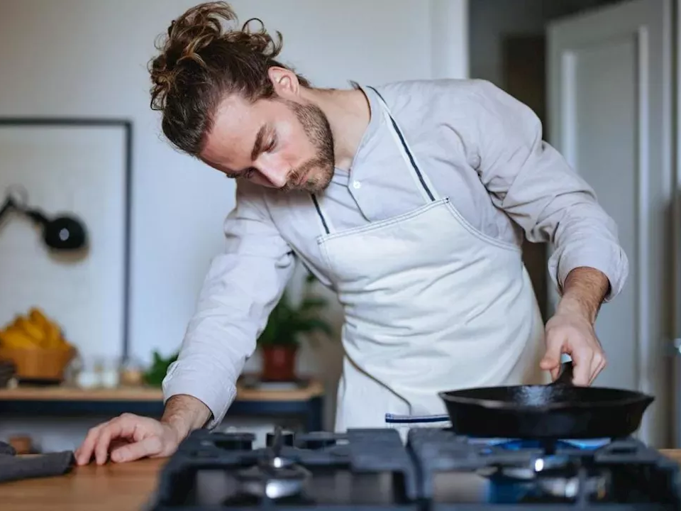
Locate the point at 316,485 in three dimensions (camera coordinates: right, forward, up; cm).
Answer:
(-2, 96, -23)

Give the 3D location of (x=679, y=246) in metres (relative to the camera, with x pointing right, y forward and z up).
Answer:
(1.15, 3.28, 0.03)

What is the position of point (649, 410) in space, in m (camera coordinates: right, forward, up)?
(1.11, 3.46, -0.56)

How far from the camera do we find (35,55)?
11.1 ft

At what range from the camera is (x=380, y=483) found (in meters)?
0.97

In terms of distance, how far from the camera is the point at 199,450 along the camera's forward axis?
104 cm

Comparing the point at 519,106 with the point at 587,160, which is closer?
the point at 519,106

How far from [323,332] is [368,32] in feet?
3.49

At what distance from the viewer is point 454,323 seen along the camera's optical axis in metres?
1.67

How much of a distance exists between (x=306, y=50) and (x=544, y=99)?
2045 mm

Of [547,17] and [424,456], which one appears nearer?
[424,456]

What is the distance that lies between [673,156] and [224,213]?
1.57 m

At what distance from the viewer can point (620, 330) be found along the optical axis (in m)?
3.54

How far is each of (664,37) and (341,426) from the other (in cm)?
220

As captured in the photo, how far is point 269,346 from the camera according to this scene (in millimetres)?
3058

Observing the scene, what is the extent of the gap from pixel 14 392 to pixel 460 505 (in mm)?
2337

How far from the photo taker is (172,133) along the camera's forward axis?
1.51 m

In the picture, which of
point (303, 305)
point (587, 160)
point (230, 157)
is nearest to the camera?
point (230, 157)

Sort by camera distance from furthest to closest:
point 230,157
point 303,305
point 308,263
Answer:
point 303,305 > point 308,263 > point 230,157

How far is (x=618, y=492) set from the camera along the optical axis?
93 centimetres

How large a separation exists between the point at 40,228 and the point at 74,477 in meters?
2.34

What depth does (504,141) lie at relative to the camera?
160 cm

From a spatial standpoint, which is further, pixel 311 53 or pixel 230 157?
pixel 311 53
